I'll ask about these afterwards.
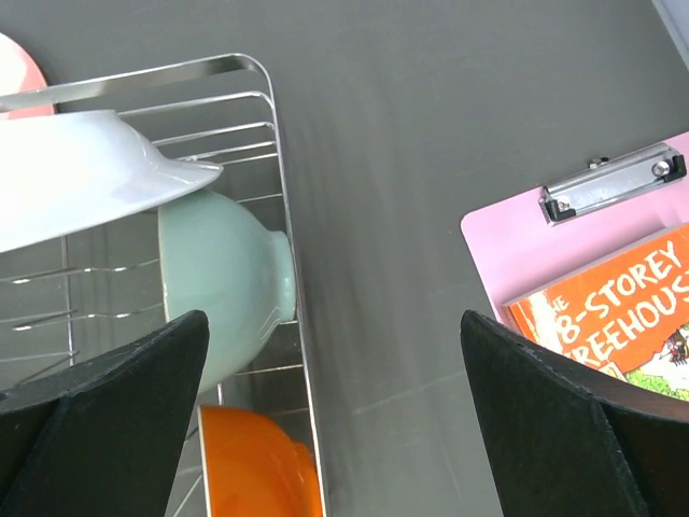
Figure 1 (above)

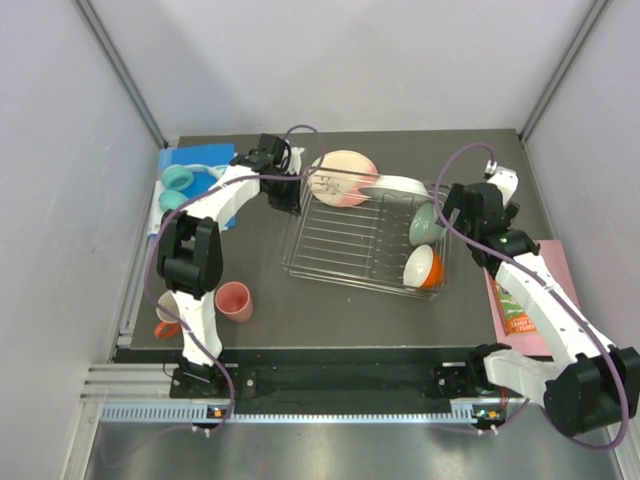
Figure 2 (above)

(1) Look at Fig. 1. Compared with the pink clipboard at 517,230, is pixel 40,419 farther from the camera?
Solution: No.
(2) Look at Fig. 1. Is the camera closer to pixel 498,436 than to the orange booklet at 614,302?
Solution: Yes.
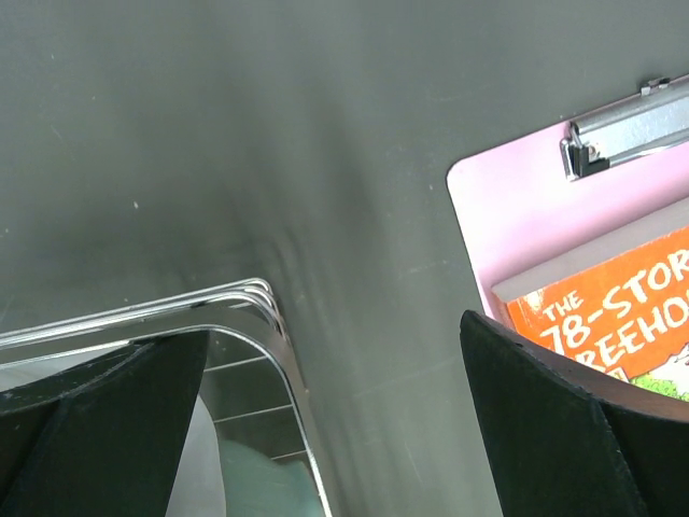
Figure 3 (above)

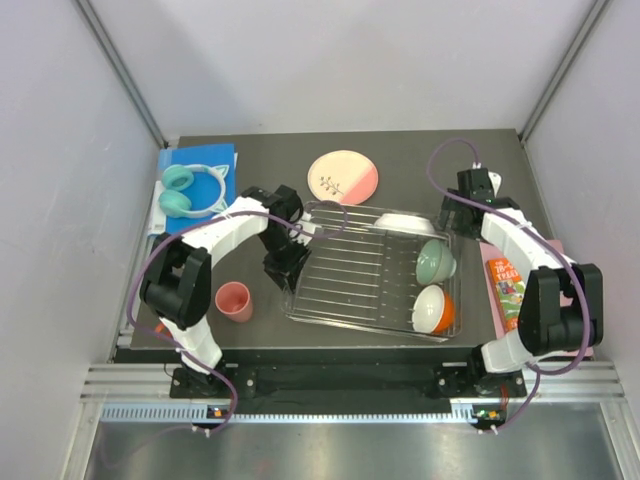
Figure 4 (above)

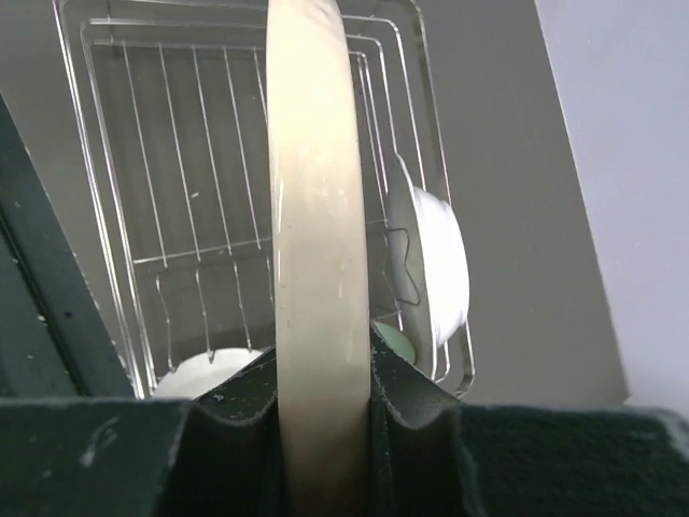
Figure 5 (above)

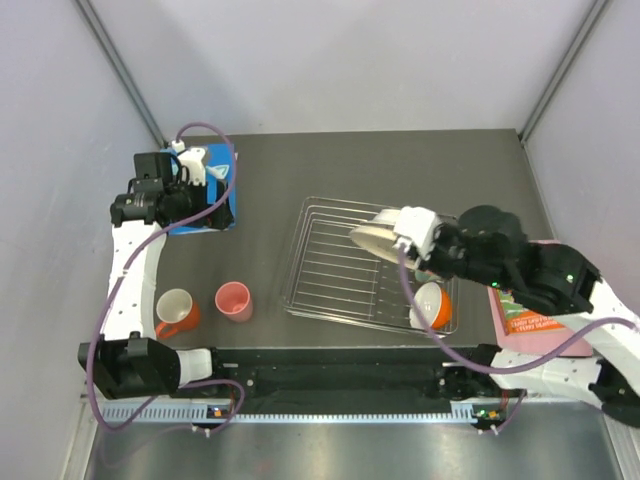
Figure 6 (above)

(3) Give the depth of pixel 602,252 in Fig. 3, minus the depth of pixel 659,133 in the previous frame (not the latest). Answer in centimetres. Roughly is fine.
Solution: -37 cm.
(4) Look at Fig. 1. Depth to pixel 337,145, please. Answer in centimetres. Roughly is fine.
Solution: ~33 cm.
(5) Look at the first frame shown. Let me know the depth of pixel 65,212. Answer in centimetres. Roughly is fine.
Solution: ~17 cm.
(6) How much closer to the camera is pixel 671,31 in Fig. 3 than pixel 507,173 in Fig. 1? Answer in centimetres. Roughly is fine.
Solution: 11 cm.
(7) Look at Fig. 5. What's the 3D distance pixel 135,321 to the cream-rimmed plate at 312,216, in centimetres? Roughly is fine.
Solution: ~38 cm.
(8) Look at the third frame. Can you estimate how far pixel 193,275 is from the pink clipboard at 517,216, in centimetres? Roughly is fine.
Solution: ~17 cm.
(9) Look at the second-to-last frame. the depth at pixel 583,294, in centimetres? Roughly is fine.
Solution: ~69 cm.
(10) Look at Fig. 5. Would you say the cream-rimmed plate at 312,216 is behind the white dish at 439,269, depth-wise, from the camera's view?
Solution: No.
